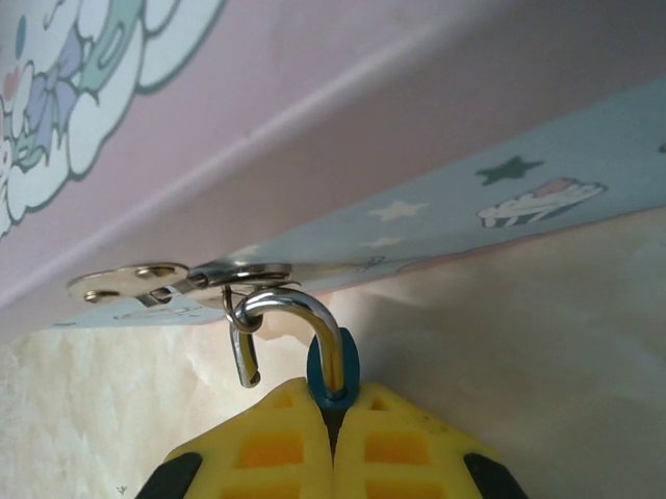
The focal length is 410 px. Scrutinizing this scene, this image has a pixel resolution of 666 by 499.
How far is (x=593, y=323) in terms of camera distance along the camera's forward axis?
0.251 feet

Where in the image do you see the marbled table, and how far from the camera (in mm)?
(541, 343), 82 mm

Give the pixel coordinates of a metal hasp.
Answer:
(156, 281)

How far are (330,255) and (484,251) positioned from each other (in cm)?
3.7

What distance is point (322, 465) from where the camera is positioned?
0.202 feet

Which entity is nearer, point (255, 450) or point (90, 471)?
point (255, 450)

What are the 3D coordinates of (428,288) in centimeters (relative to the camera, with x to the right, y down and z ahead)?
(2.3, 0.8, 9.8)

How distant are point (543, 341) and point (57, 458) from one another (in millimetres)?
259

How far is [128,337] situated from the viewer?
18.9 centimetres

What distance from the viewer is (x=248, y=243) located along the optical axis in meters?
0.061

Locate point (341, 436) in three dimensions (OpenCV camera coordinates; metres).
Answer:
(0.001, 0.031, 0.069)

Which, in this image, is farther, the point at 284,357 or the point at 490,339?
the point at 284,357

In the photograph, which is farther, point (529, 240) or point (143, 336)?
point (143, 336)

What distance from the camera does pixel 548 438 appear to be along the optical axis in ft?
0.259

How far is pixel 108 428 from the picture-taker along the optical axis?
191mm

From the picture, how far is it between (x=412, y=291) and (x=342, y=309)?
2.2 centimetres

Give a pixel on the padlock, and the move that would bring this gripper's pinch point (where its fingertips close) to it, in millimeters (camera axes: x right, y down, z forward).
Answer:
(334,366), offset (0, -13, -11)

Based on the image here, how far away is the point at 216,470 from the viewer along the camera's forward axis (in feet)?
0.198

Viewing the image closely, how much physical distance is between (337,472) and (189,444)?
0.026m

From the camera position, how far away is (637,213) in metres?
0.074

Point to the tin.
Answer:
(500, 198)
